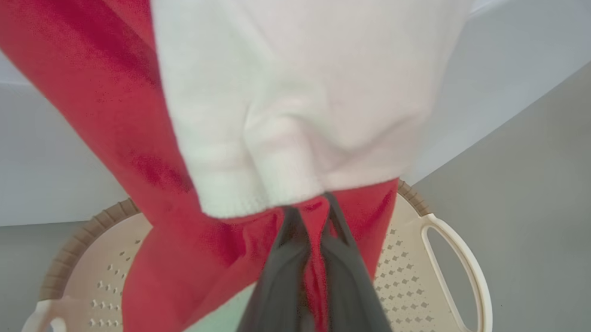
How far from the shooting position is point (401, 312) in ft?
0.895

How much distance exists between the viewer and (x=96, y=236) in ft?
0.611

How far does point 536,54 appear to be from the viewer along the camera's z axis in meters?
0.168

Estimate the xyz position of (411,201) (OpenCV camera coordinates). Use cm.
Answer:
(9.8, 3.0, 24.2)

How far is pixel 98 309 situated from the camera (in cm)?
18.7

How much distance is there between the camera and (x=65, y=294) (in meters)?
0.163

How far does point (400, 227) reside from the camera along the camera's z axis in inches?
10.24

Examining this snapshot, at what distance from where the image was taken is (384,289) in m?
0.290

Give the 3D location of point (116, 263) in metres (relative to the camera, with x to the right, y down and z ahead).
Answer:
(-0.119, 0.065, 0.198)

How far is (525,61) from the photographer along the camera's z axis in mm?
174

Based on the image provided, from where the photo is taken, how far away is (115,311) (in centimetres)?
20.0
